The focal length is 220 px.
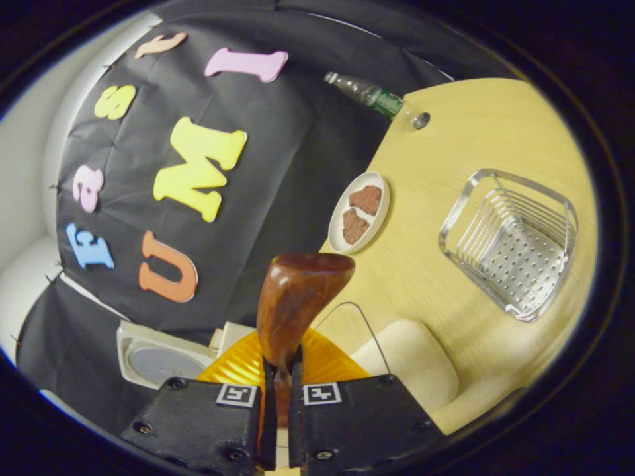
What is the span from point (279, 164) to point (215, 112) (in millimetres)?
314

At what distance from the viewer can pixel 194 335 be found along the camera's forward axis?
0.85 metres

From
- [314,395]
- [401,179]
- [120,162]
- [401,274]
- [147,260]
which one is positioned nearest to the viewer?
[314,395]

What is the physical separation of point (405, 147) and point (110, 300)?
1508 mm

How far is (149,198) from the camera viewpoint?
0.64 metres

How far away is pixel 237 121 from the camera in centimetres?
55.7

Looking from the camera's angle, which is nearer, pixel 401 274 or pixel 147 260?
pixel 401 274

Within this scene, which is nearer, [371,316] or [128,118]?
[371,316]

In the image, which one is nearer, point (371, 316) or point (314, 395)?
point (314, 395)

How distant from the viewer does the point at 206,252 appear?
29.01 inches

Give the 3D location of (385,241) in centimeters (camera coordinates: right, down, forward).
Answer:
(12.8, 0.7, 38.6)

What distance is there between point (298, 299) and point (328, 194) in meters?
0.62

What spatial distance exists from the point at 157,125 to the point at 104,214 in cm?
55.0

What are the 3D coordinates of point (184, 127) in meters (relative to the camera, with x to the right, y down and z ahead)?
(-0.443, -0.450, 0.543)

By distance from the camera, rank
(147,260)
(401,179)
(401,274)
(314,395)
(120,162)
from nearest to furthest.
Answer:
(314,395) < (401,274) < (401,179) < (120,162) < (147,260)

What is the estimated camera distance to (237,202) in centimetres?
65.9

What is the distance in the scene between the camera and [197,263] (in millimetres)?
750

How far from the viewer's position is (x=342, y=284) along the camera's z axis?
0.08m

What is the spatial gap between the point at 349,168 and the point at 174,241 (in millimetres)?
727

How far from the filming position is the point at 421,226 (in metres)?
0.31

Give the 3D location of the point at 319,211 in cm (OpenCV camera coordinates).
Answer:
(0.7, -9.8, 68.5)

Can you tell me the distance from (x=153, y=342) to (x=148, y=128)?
816 millimetres

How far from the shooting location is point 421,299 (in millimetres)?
254
